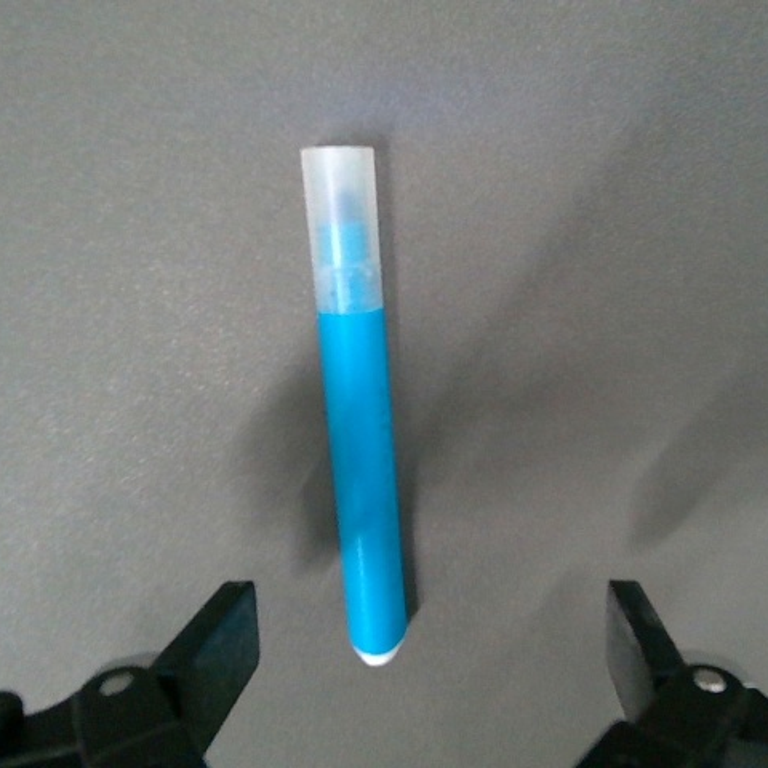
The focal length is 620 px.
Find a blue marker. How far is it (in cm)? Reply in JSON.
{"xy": [336, 172], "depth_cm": 12.9}
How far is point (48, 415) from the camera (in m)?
0.148
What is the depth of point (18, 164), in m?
0.131
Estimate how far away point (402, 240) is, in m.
0.144
